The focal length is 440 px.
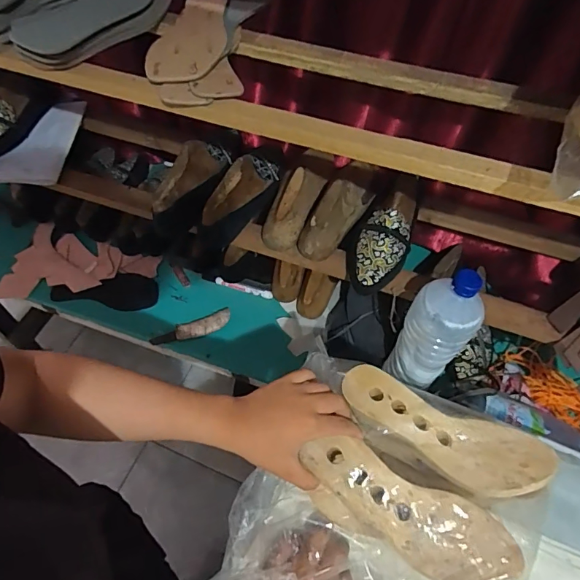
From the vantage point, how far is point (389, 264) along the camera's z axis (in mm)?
618

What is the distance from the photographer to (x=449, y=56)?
642mm

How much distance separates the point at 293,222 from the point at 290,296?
0.217 metres

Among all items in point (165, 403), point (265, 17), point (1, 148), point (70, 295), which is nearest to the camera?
point (165, 403)

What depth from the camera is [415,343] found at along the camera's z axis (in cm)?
62.3

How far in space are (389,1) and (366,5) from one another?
0.038m

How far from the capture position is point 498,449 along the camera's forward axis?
19.38 inches

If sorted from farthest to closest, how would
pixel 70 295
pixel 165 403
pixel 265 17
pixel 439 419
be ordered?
pixel 70 295
pixel 265 17
pixel 439 419
pixel 165 403

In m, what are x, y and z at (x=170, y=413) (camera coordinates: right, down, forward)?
(-0.112, 0.115, 0.413)

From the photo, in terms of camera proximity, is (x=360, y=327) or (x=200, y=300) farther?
(x=200, y=300)

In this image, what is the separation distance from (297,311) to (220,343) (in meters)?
0.158

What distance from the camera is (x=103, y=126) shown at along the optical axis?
0.804 m

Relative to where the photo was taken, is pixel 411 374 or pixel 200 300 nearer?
pixel 411 374

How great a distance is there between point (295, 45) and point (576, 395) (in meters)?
0.715

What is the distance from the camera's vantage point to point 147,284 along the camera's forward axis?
2.833 ft

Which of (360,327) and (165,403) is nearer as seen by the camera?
(165,403)

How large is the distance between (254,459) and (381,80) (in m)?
0.475

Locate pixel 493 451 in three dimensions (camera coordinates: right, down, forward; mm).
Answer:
(225, 179, 492)

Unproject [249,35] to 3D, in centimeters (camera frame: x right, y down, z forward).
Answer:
(-5.4, -33.9, 57.3)

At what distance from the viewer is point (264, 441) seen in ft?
1.360

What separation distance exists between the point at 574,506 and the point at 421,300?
1.000ft

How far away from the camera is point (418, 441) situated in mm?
484

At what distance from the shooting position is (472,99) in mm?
544
